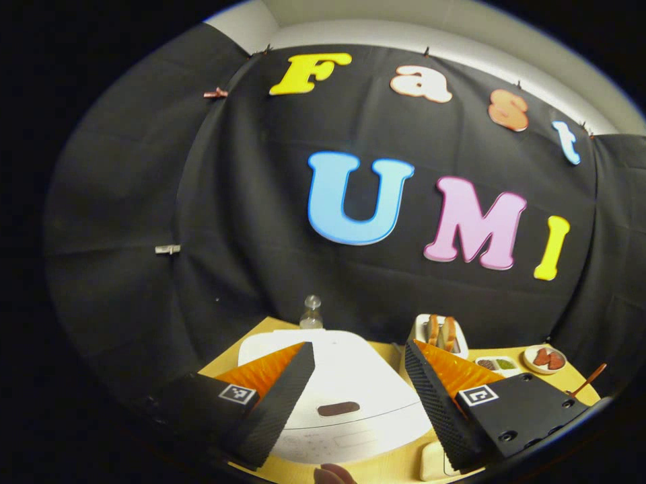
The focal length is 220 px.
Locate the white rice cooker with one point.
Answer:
(336, 383)

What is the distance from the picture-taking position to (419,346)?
0.11 meters

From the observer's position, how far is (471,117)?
0.50m

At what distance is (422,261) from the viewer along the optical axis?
24.19 inches

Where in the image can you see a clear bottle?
(311, 312)

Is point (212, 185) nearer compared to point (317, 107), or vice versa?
point (317, 107)

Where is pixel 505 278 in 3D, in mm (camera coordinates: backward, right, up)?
(-508, 588, -136)

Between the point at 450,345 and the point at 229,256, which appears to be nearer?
the point at 450,345

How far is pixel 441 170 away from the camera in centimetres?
56.6

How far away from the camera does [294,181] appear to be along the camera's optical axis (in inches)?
26.18

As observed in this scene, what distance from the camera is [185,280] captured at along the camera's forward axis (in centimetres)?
72.1

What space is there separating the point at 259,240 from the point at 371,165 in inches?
17.89

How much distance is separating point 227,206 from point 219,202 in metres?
0.04

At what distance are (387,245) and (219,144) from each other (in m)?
0.76

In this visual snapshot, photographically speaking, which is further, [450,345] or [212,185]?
[212,185]

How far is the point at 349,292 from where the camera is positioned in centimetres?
67.4

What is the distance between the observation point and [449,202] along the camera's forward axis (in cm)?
56.3

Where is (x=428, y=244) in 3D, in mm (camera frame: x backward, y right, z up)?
(-605, 325, -7)

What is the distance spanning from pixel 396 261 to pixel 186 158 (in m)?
0.89
